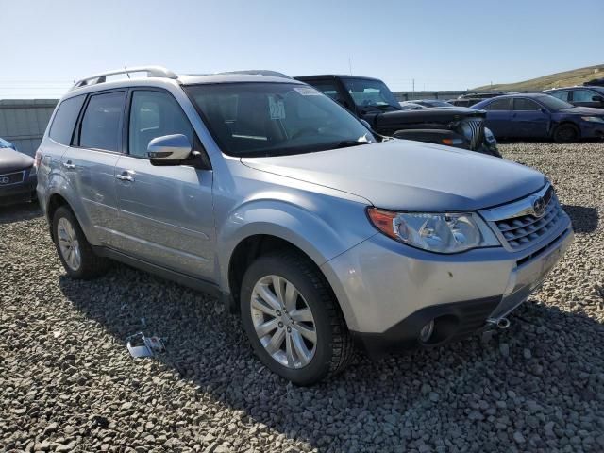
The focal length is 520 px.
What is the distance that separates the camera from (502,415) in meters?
2.60

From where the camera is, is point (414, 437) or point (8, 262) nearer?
point (414, 437)

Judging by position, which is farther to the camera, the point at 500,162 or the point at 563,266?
the point at 563,266

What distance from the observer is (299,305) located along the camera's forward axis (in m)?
2.90

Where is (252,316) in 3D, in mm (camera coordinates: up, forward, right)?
(-533, 3094, -293)

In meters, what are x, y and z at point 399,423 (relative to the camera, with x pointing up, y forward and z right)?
(-0.98, 2.60, 0.48)

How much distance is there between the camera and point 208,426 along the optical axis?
2.71m

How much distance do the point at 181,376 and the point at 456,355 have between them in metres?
1.67

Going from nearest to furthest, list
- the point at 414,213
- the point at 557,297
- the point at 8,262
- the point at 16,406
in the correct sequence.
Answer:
1. the point at 414,213
2. the point at 16,406
3. the point at 557,297
4. the point at 8,262

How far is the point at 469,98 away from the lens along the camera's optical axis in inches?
787

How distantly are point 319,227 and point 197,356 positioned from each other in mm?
1411

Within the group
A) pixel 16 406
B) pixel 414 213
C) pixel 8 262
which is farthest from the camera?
pixel 8 262

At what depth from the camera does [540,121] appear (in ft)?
47.1

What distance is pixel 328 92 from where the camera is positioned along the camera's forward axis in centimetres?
816

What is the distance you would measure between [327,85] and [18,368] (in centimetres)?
612

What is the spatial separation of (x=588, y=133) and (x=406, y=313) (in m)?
13.5

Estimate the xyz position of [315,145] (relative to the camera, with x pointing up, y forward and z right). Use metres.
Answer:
(0.54, 3.50, 0.09)

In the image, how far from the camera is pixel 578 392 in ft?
9.05

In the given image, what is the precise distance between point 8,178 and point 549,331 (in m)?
8.48

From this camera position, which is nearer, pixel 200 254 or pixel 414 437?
pixel 414 437

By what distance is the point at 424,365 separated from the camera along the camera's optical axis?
10.1 ft

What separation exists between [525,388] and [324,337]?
113 cm

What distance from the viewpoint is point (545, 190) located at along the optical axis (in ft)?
10.4
